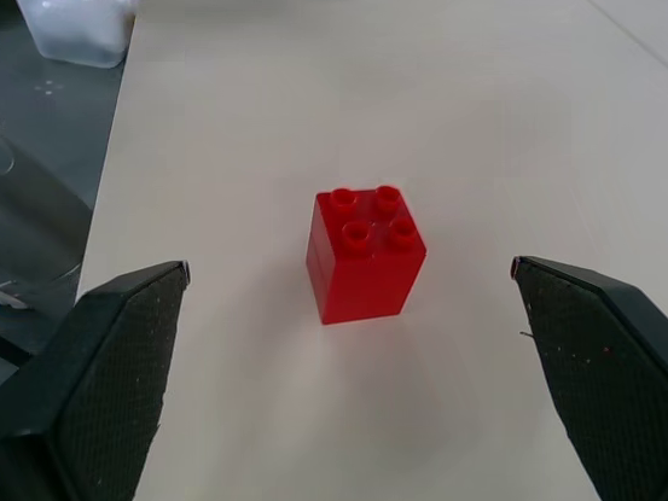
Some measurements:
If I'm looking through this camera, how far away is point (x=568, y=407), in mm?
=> 83 millimeters.
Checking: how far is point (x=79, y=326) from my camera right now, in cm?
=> 6.7 centimeters.
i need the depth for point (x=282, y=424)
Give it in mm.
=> 151 millimeters.
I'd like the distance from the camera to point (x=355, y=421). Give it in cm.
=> 15.5 centimeters.
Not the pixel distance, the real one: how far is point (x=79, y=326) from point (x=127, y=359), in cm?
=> 0.9 centimeters.
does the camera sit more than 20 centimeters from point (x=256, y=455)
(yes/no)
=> No.
